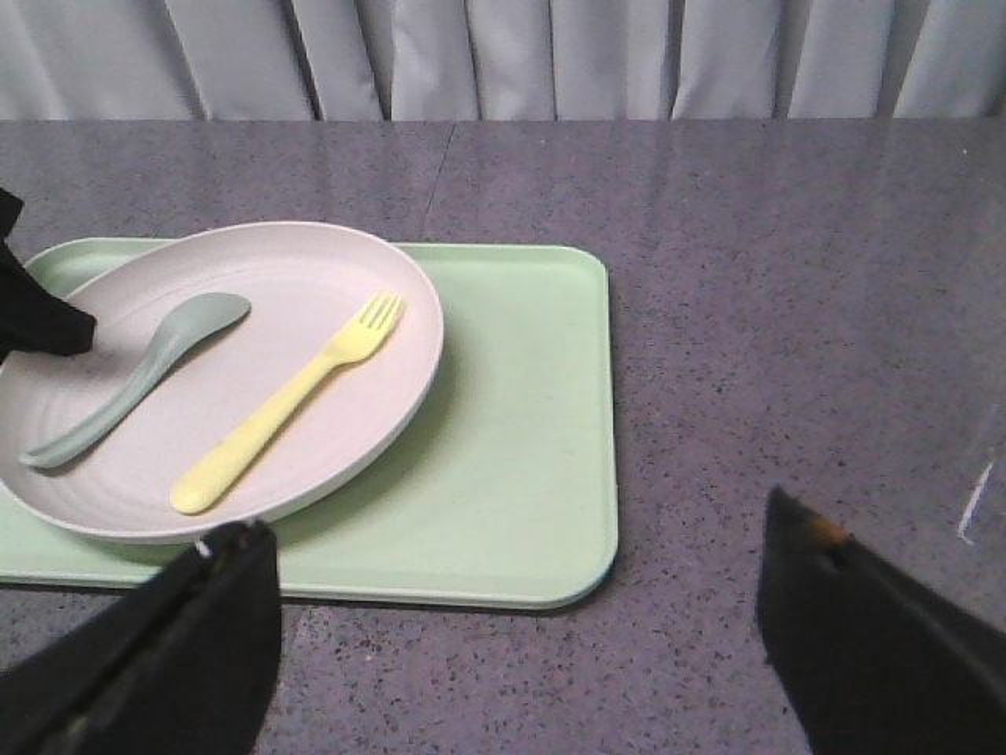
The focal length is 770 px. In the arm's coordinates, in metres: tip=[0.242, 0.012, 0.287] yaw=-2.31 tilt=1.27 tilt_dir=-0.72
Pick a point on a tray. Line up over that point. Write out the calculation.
Tray: pixel (519, 472)
Spot straight below the gripper: below the picture
Gap right in the picture ≈ -0.007 m
Gap up in the picture ≈ 0.184 m
Picture right, in the arm's axes = (cos(yaw), sin(yaw)) = (cos(-2.31), sin(-2.31)) = (-0.674, -0.739)
Picture up, in the arm's axes = (-sin(yaw), cos(yaw)) = (0.739, -0.674)
Move = gap right · picture right + gap up · picture up = -0.007 · (-0.674, -0.739) + 0.184 · (0.739, -0.674) = (0.141, -0.119) m
New position = tip + move = (0.242, 0.012) + (0.141, -0.119) = (0.383, -0.107) m
Distance to move = √(0.141² + (-0.119)²) = 0.185 m
Lined up to begin with (within 0.02 m)? 0.185 ≥ 0.02, so no
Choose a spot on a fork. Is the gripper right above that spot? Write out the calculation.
Fork: pixel (282, 406)
Spot straight below the gripper: below the picture
Gap right in the picture ≈ -0.128 m
Gap up in the picture ≈ 0.230 m
Picture right, in the arm's axes = (cos(yaw), sin(yaw)) = (cos(-2.31), sin(-2.31)) = (-0.674, -0.739)
Picture up, in the arm's axes = (-sin(yaw), cos(yaw)) = (0.739, -0.674)
Move = gap right · picture right + gap up · picture up = -0.128 · (-0.674, -0.739) + 0.230 · (0.739, -0.674) = (0.256, -0.060) m
New position = tip + move = (0.242, 0.012) + (0.256, -0.060) = (0.498, -0.048) m
Distance to move = √(0.256² + (-0.060)²) = 0.263 m
Lined up (within 0.02 m)? 0.263 ≥ 0.02, so no
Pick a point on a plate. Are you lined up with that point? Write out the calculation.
Plate: pixel (297, 313)
Spot straight below the gripper: below the picture
Gap right in the picture ≈ -0.136 m
Gap up in the picture ≈ 0.313 m
Picture right, in the arm's axes = (cos(yaw), sin(yaw)) = (cos(-2.31), sin(-2.31)) = (-0.674, -0.739)
Picture up, in the arm's axes = (-sin(yaw), cos(yaw)) = (0.739, -0.674)
Move = gap right · picture right + gap up · picture up = -0.136 · (-0.674, -0.739) + 0.313 · (0.739, -0.674) = (0.323, -0.110) m
New position = tip + move = (0.242, 0.012) + (0.323, -0.110) = (0.565, -0.098) m
Distance to move = √(0.323² + (-0.110)²) = 0.341 m
Lined up (within 0.02 m)? 0.341 ≥ 0.02, so no
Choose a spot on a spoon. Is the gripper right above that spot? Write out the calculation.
Spoon: pixel (134, 378)
Spot straight below the gripper: below the picture
Gap right in the picture ≈ -0.213 m
Gap up in the picture ≈ 0.254 m
Picture right, in the arm's axes = (cos(yaw), sin(yaw)) = (cos(-2.31), sin(-2.31)) = (-0.674, -0.739)
Picture up, in the arm's axes = (-sin(yaw), cos(yaw)) = (0.739, -0.674)
Move = gap right · picture right + gap up · picture up = -0.213 · (-0.674, -0.739) + 0.254 · (0.739, -0.674) = (0.331, -0.014) m
New position = tip + move = (0.242, 0.012) + (0.331, -0.014) = (0.573, -0.002) m
Distance to move = √(0.331² + (-0.014)²) = 0.331 m
Lined up (within 0.02 m)? 0.331 ≥ 0.02, so no
